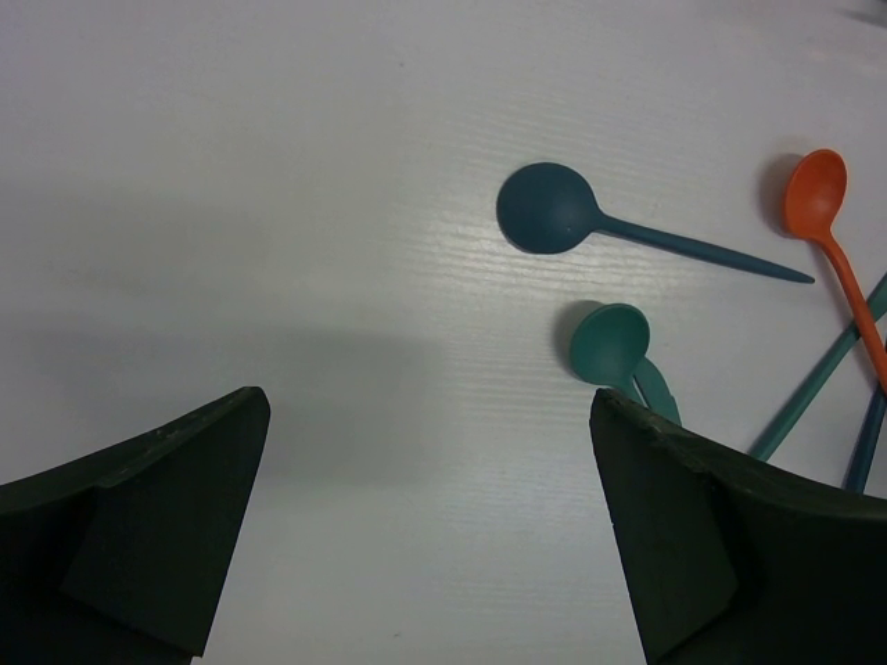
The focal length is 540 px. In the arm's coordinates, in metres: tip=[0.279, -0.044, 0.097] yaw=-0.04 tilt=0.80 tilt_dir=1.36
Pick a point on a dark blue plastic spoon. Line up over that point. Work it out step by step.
Dark blue plastic spoon: pixel (546, 207)
Going straight down, the gripper lands at: (396, 353)
Gap right in the image ≈ 0.067 m
Gap up in the image ≈ 0.066 m
Image right, in the arm's axes = (cos(yaw), sin(yaw)) = (cos(-0.04), sin(-0.04)) = (0.999, -0.040)
Image up, in the arm's axes = (-sin(yaw), cos(yaw)) = (0.040, 0.999)
Move = gap right × image right + gap up × image up = 0.067 × (0.999, -0.040) + 0.066 × (0.040, 0.999) = (0.070, 0.063) m
Goal = tip + move = (0.279, -0.044) + (0.070, 0.063) = (0.349, 0.019) m
Length of the move = √(0.070² + 0.063²) = 0.094 m
Lined up before moving (within 0.02 m)? 0.094 ≥ 0.02, so no
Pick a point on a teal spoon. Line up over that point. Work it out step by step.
Teal spoon: pixel (783, 421)
Going straight down, the gripper lands at: (396, 353)
Gap right in the image ≈ 0.208 m
Gap up in the image ≈ -0.043 m
Image right, in the arm's axes = (cos(yaw), sin(yaw)) = (cos(-0.04), sin(-0.04)) = (0.999, -0.040)
Image up, in the arm's axes = (-sin(yaw), cos(yaw)) = (0.040, 0.999)
Move = gap right × image right + gap up × image up = 0.208 × (0.999, -0.040) + (-0.043) × (0.040, 0.999) = (0.206, -0.051) m
Goal = tip + move = (0.279, -0.044) + (0.206, -0.051) = (0.485, -0.095) m
Length of the move = √(0.206² + (-0.051)²) = 0.212 m
Lined up before moving (within 0.02 m)? 0.212 ≥ 0.02, so no
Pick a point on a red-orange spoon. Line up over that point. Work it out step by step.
Red-orange spoon: pixel (818, 186)
Going straight down, the gripper lands at: (396, 353)
Gap right in the image ≈ 0.209 m
Gap up in the image ≈ 0.079 m
Image right, in the arm's axes = (cos(yaw), sin(yaw)) = (cos(-0.04), sin(-0.04)) = (0.999, -0.040)
Image up, in the arm's axes = (-sin(yaw), cos(yaw)) = (0.040, 0.999)
Move = gap right × image right + gap up × image up = 0.209 × (0.999, -0.040) + 0.079 × (0.040, 0.999) = (0.212, 0.071) m
Goal = tip + move = (0.279, -0.044) + (0.212, 0.071) = (0.491, 0.027) m
Length of the move = √(0.212² + 0.071²) = 0.224 m
Lined up before moving (within 0.02 m)? 0.224 ≥ 0.02, so no
